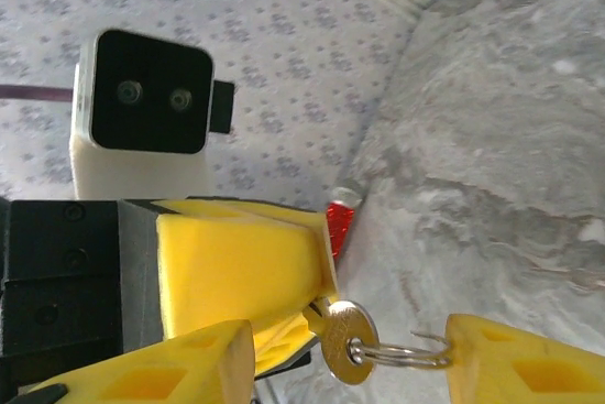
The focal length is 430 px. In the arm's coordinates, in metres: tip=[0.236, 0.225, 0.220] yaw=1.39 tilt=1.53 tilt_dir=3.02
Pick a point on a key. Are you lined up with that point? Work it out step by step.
Key: at (349, 344)
Spot straight below the gripper: (349, 338)
Gap right in the image ≈ 0.003 m
Gap up in the image ≈ -0.004 m
Image right, in the arm's axes = (cos(yaw), sin(yaw)) = (cos(1.39), sin(1.39)) = (0.180, 0.984)
Image up, in the arm's axes = (-sin(yaw), cos(yaw)) = (-0.984, 0.180)
Move = gap right * image right + gap up * image up = 0.003 * (0.180, 0.984) + (-0.004) * (-0.984, 0.180) = (0.004, 0.002) m
New position = tip + move = (0.236, 0.225) + (0.004, 0.002) = (0.240, 0.227) m
Distance to move = sqrt(0.004^2 + 0.002^2) = 0.004 m
Lined up (within 0.02 m)? 0.004 < 0.02, so yes
